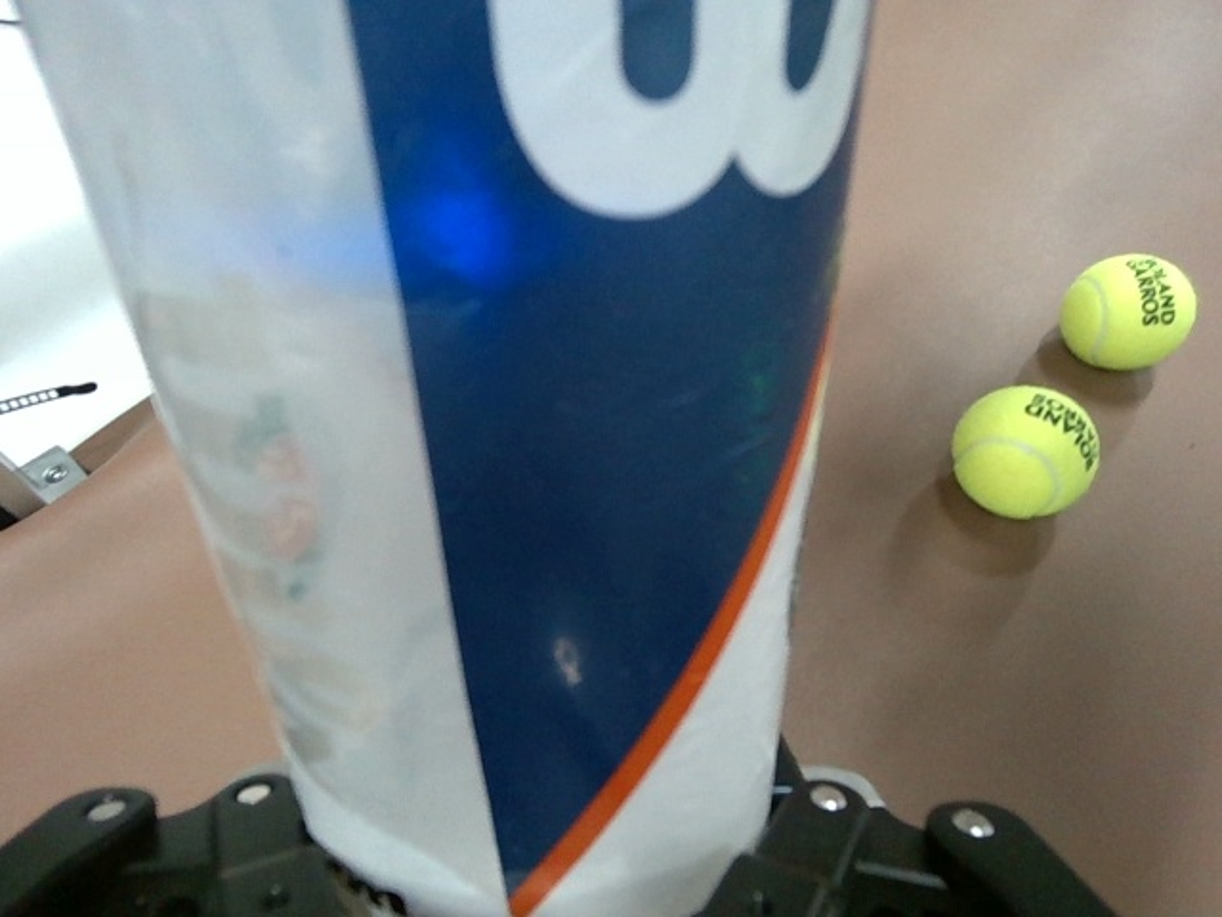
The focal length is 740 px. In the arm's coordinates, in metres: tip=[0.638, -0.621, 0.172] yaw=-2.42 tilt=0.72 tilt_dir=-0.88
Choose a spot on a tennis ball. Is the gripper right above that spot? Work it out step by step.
Tennis ball: pixel (1024, 447)
Going straight down, the gripper lands at: (570, 746)
Gap right in the image ≈ 0.215 m
Gap up in the image ≈ 0.172 m
Image right, in the arm's axes = (cos(yaw), sin(yaw)) = (cos(-2.42), sin(-2.42)) = (-0.751, -0.661)
Image up, in the arm's axes = (-sin(yaw), cos(yaw)) = (0.661, -0.751)
Move = gap right × image right + gap up × image up = 0.215 × (-0.751, -0.661) + 0.172 × (0.661, -0.751) = (-0.048, -0.271) m
Target = tip + move = (0.638, -0.621) + (-0.048, -0.271) = (0.590, -0.892) m
Distance to move = √((-0.048)² + (-0.271)²) = 0.275 m
Lined up (within 0.02 m)? 0.275 ≥ 0.02, so no
